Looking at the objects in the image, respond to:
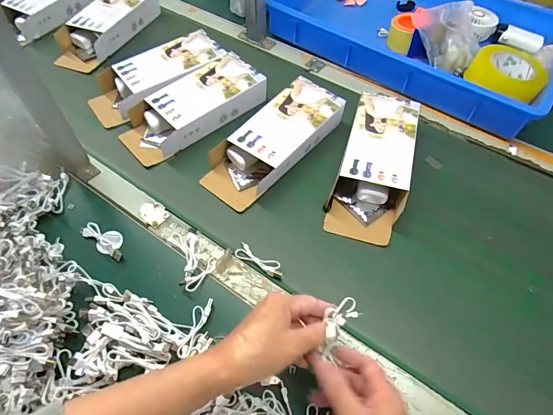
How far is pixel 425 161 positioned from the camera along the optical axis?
588 millimetres

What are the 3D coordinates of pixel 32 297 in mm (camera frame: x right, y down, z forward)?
(-265, 98, 387)

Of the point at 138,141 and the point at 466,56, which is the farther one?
the point at 466,56

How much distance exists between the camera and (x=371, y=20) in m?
0.813

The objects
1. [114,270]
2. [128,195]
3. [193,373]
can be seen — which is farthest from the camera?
[128,195]

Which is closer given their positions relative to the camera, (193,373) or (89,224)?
(193,373)

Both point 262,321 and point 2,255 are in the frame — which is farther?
point 2,255

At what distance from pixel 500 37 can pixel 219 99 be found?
1.986ft

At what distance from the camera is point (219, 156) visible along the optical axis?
1.845 feet

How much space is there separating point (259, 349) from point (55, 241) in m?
0.339

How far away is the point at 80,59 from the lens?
724 millimetres

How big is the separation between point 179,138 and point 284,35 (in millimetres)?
328

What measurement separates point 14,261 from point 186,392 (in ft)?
0.917

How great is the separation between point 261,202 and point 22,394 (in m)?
0.362

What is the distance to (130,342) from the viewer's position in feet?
1.315

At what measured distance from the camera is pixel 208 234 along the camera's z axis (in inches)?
20.31

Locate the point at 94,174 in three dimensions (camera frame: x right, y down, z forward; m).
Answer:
(-0.284, -0.052, 0.556)

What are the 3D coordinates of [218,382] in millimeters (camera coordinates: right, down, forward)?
(-48, 145, 298)

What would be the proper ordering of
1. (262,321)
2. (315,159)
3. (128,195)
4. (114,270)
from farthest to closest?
(315,159), (128,195), (114,270), (262,321)

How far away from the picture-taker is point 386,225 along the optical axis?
0.518 meters

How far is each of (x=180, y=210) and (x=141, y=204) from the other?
5.8 cm

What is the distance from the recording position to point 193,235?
1.632ft

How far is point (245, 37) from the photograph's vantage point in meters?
0.766
